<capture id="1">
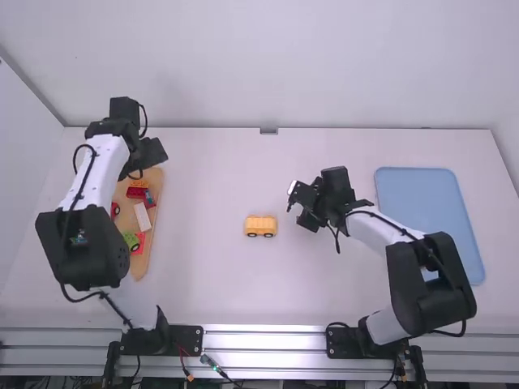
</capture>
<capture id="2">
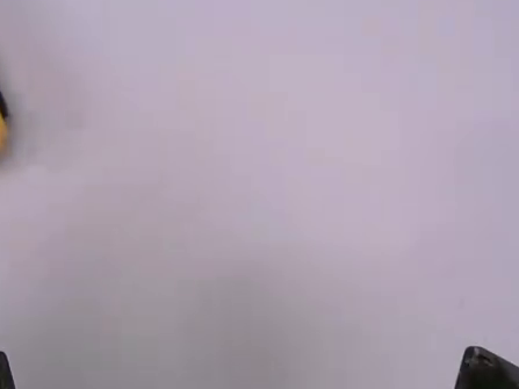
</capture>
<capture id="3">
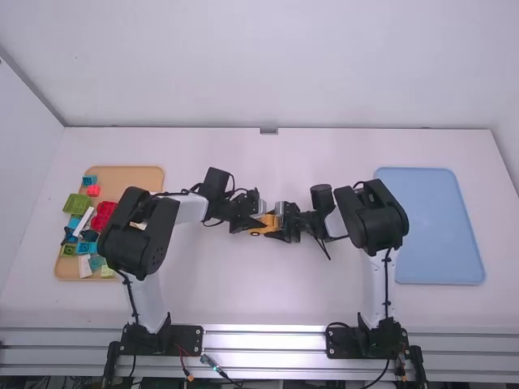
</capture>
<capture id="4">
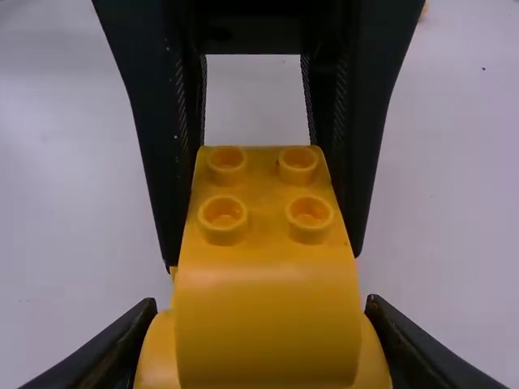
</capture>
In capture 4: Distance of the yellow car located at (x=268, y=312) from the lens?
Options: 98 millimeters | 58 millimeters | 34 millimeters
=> 58 millimeters
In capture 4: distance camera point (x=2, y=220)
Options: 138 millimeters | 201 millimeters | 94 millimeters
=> 138 millimeters
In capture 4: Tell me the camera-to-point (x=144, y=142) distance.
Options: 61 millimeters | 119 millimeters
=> 61 millimeters
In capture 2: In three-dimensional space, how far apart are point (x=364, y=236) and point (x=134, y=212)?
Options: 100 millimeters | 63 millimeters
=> 100 millimeters
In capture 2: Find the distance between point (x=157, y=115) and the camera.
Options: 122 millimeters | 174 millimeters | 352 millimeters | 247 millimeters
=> 174 millimeters
